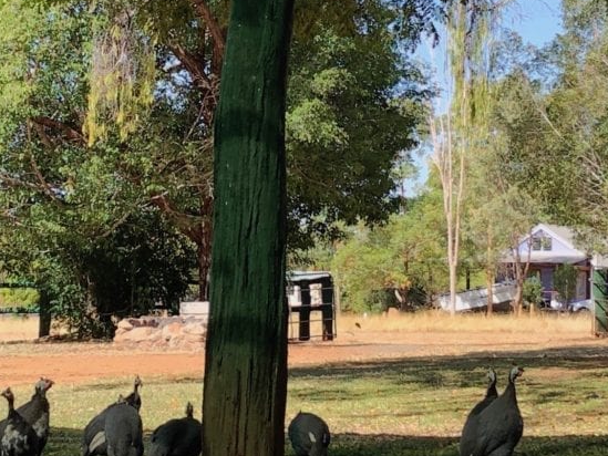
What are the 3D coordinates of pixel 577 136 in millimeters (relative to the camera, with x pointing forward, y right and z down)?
(29599, 6215, -2083)

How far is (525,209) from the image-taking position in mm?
49526

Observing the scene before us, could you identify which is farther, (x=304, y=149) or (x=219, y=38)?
(x=304, y=149)

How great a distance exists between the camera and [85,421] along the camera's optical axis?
11.9 meters

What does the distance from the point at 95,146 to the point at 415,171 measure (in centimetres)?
4162

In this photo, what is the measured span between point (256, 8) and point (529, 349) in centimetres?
1817

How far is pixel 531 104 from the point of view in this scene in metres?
33.6

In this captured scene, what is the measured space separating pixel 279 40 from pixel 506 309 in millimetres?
51455

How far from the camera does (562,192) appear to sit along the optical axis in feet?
109

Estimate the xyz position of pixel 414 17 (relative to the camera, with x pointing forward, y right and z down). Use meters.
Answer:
(14.72, 1.26, -2.41)

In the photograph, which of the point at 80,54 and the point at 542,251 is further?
the point at 542,251

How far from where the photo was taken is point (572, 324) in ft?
116

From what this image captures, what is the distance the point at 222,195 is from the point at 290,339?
23.4 meters

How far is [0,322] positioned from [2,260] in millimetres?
13010

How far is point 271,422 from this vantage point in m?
5.60

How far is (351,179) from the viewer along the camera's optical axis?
84.6 ft

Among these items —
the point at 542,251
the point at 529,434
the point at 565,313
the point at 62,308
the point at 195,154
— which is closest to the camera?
the point at 529,434

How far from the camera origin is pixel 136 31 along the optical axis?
811 inches

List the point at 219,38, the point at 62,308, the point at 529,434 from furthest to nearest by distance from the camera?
the point at 62,308 → the point at 219,38 → the point at 529,434

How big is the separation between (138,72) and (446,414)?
1099 centimetres

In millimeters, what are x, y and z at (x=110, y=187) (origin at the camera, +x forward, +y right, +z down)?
(24407, -3673, -764)

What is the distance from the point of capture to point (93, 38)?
22.8 meters

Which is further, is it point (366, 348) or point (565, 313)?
point (565, 313)
